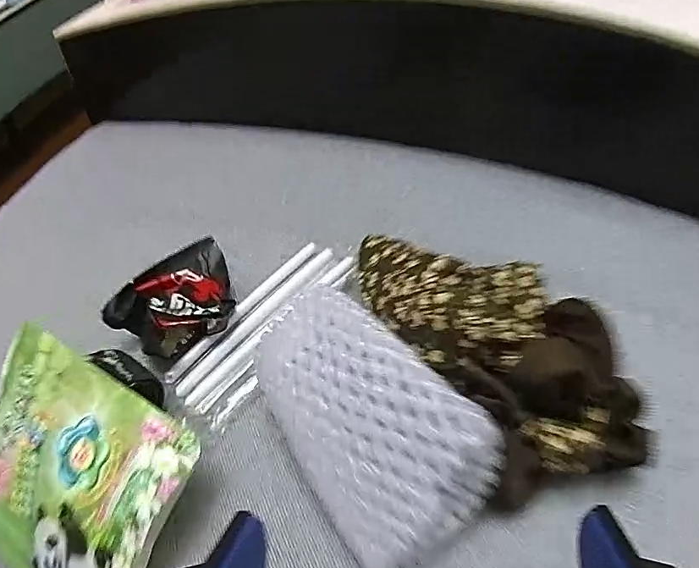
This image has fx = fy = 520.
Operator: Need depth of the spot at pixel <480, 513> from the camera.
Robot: Approx. 15.5 cm
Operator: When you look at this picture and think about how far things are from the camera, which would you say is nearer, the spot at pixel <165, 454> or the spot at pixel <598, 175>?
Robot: The spot at pixel <165, 454>
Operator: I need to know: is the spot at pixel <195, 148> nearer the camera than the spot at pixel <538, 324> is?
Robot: No
